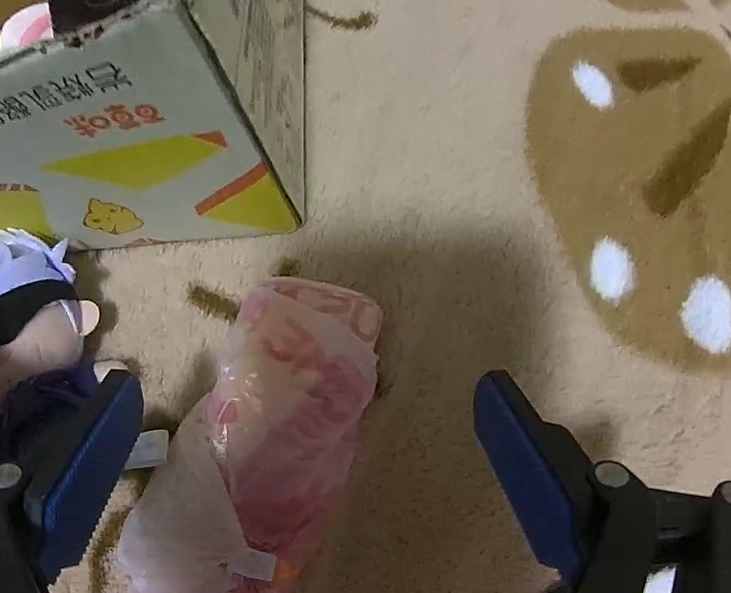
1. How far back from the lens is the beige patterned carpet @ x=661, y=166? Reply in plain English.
The camera is 0.162 meters from the beige patterned carpet @ x=661, y=166.
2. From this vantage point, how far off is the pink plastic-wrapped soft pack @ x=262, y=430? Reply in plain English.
Maybe 0.127 meters.
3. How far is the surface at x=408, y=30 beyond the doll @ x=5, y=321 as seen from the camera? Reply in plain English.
That's about 0.062 meters.
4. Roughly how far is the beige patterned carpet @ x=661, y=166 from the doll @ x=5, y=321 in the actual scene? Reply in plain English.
Around 0.250 meters, point to point.
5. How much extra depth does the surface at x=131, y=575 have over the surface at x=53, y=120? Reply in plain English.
0.027 meters.
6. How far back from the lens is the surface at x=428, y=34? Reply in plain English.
It's about 0.189 meters away.
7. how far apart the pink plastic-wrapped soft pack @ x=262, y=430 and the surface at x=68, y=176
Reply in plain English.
About 0.092 meters apart.
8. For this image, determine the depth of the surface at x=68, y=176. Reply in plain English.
0.118 meters, roughly.
